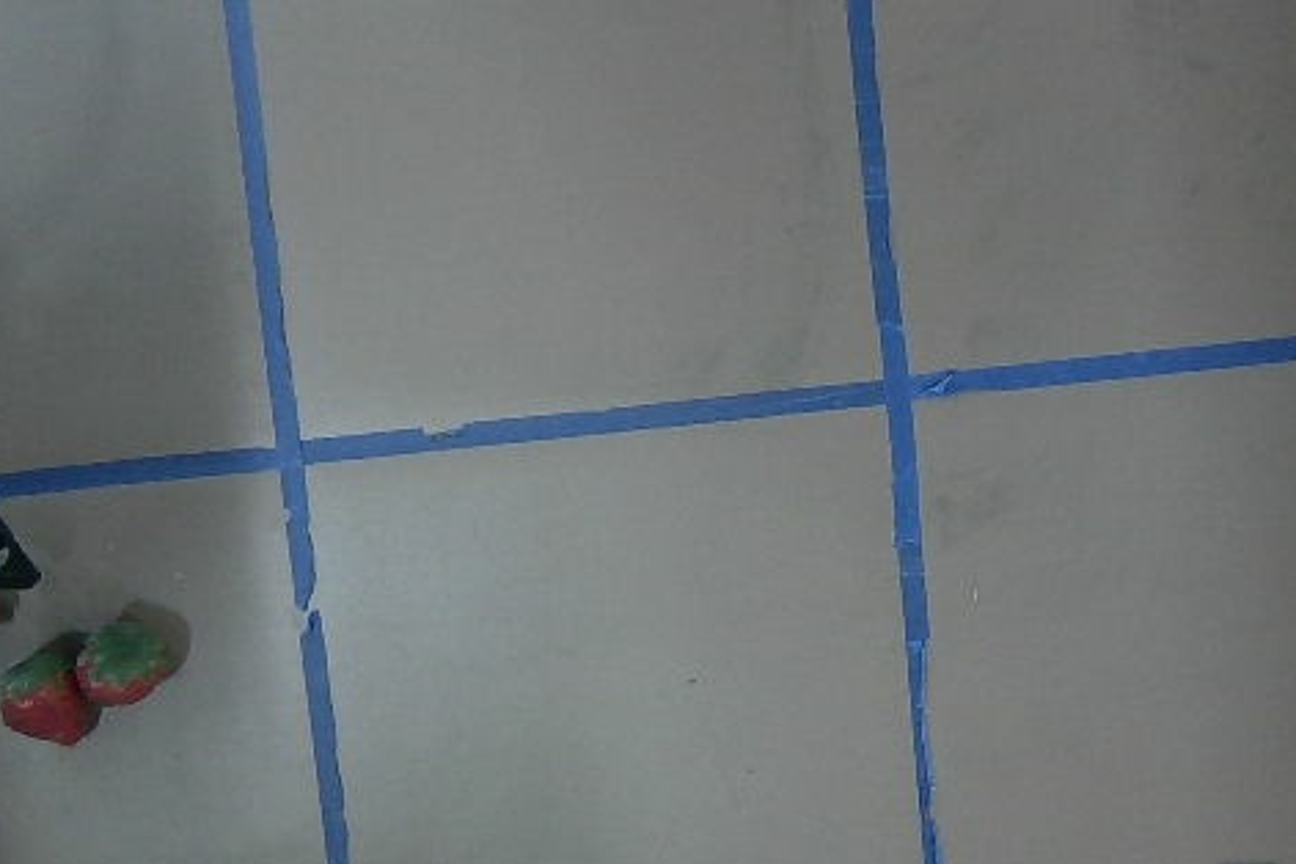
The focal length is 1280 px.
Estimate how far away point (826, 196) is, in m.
0.50
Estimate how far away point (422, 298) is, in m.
0.51
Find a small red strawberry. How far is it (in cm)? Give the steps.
Pixel: (45, 703)
Opposite edges: (33, 654), (58, 742)
Span in pixels = sqrt((58 - 33)**2 + (742 - 654)**2) = 91 px
Physical span ~ 3.6 cm
Depth = focal length * physical span / span in pixels = 1280 * 3.6 / 91 = 50.6 cm
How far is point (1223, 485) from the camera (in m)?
0.51
